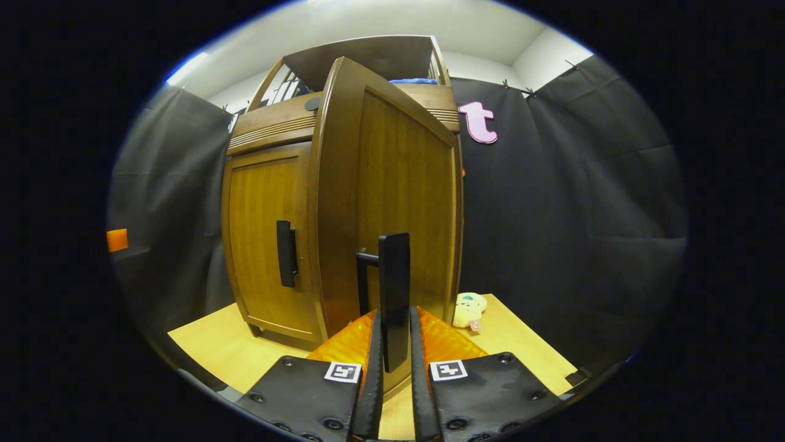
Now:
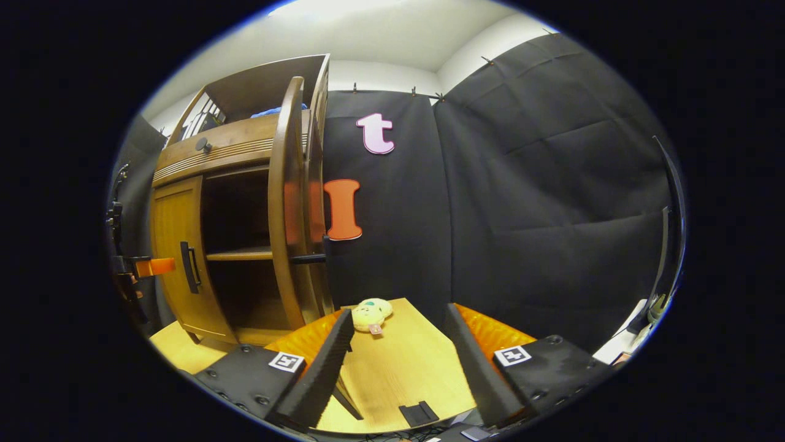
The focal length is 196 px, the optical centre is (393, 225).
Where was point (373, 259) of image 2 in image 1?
[471, 252]
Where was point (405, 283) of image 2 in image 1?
[496, 280]
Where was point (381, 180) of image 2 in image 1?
[486, 170]
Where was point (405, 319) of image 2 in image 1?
[498, 317]
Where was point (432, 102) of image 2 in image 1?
[524, 96]
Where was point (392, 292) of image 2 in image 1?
[482, 288]
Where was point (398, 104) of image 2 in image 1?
[495, 95]
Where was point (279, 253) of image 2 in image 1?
moved
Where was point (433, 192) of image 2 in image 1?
[534, 188]
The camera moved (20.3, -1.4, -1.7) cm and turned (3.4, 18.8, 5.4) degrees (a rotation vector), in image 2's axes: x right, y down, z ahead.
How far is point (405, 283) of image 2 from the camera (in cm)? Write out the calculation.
Match in image 1: (496, 280)
Lens distortion: too large to triangulate
Depth by eye ≈ 107.2 cm
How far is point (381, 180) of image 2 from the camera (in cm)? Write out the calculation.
Match in image 1: (486, 170)
Lens distortion: too large to triangulate
Depth by eye ≈ 104.3 cm
